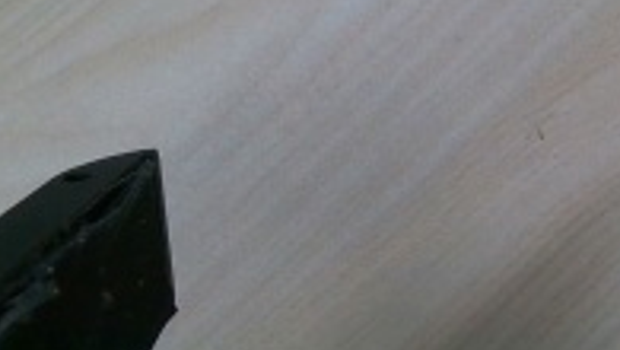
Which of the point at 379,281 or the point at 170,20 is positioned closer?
the point at 379,281

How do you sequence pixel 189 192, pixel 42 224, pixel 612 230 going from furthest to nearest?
pixel 189 192, pixel 612 230, pixel 42 224

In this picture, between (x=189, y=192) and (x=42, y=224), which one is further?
(x=189, y=192)

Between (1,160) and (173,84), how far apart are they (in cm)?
4.0

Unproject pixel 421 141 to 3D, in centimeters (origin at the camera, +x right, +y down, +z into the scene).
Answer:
(2.4, -0.7, 14.8)

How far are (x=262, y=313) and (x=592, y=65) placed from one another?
8.8 cm

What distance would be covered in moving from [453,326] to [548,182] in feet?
0.12

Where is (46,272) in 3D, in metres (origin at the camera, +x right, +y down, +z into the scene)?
(-0.025, 0.009, 0.074)

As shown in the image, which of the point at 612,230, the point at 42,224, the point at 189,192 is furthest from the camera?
the point at 189,192

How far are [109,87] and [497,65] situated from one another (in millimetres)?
87

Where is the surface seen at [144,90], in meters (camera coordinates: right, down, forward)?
(-0.036, -0.019, 0.163)

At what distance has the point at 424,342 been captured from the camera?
0.14 meters

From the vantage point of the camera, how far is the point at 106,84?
16.5 centimetres

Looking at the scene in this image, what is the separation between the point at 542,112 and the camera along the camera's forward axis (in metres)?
0.14

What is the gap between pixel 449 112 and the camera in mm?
148

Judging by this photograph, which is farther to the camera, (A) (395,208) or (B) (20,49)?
(B) (20,49)

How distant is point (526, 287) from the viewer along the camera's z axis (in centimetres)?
13.7

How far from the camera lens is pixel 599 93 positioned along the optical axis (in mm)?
142

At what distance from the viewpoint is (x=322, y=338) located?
143 mm

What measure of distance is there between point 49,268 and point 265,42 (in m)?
0.10

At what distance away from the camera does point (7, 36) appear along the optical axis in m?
0.17

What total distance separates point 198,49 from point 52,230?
91 millimetres

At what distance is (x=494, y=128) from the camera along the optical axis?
0.14m
